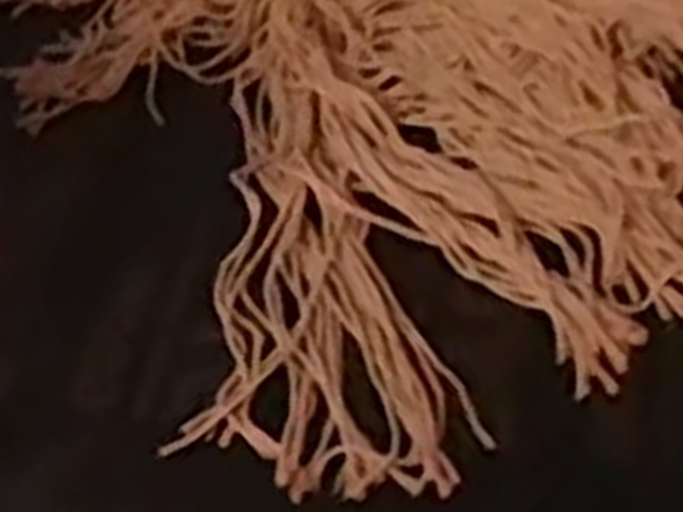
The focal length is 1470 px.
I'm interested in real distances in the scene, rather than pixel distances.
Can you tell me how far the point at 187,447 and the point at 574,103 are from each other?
205 millimetres

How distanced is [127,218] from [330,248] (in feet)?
0.253

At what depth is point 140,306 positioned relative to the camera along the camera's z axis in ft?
1.644

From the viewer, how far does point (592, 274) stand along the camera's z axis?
504 millimetres

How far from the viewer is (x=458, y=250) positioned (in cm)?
51.4

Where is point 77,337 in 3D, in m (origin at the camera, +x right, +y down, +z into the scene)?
(-0.089, 0.028, 0.492)

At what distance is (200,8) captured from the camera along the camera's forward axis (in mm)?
610

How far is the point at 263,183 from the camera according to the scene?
546 millimetres

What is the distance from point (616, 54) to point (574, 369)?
0.157 m

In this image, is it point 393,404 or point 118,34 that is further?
point 118,34

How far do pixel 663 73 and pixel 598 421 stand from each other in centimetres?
17.7

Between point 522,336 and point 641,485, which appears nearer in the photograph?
point 641,485

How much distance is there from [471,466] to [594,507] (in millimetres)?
37

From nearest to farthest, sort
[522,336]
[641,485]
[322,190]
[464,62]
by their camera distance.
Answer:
1. [641,485]
2. [522,336]
3. [322,190]
4. [464,62]

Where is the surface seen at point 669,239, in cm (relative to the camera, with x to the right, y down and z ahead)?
(11.0, -0.6, 50.5)

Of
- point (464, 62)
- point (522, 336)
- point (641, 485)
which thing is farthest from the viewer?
point (464, 62)

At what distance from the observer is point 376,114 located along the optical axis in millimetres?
559

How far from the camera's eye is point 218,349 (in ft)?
1.590

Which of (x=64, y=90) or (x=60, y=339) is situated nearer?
(x=60, y=339)

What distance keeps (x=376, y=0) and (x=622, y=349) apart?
0.196 metres

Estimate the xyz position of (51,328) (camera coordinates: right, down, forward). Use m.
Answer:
(-0.098, 0.025, 0.493)

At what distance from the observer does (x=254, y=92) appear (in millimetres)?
580

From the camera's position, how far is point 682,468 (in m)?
0.443
